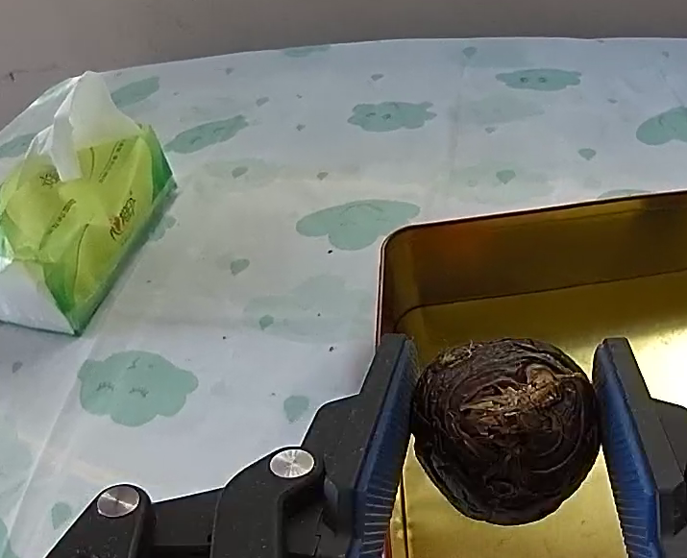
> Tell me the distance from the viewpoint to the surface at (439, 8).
I'd say 60.9 cm.
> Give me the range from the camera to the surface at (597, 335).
About 24.1 cm.
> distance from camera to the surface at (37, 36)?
The surface at (37, 36) sits about 79.2 cm away.
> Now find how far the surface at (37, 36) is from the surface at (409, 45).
Around 64.4 cm.
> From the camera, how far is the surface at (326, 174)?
Roughly 38.0 cm from the viewpoint.
